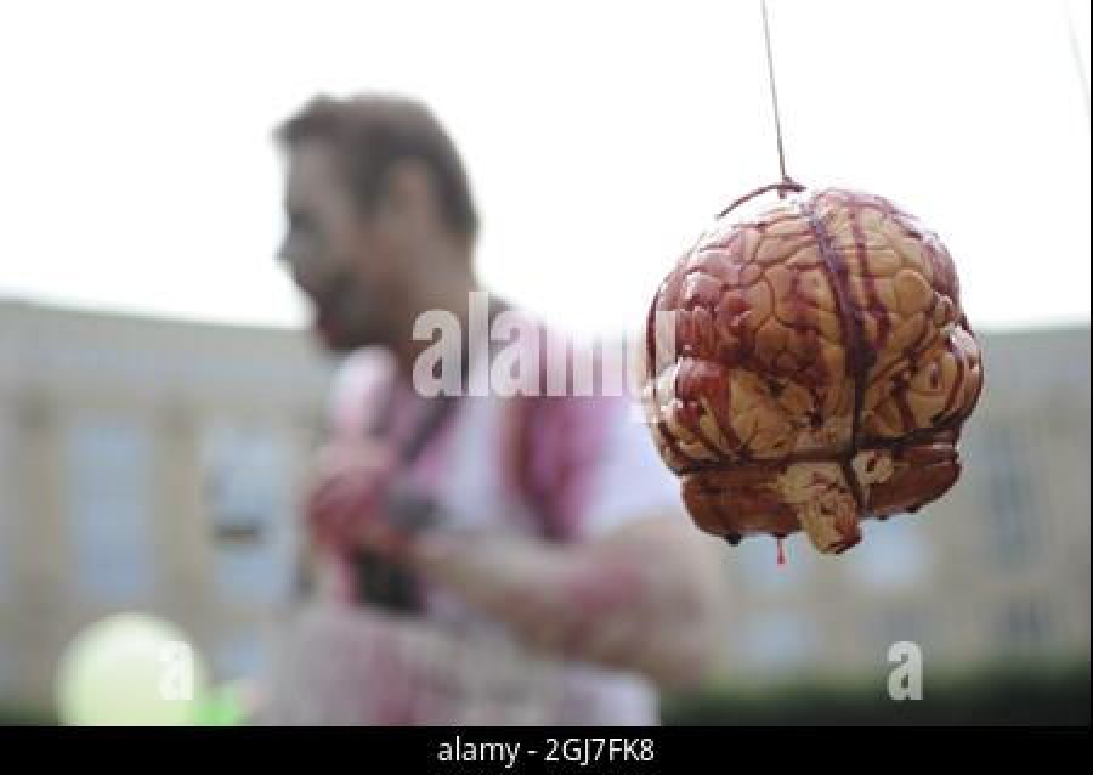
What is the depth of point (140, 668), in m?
3.34
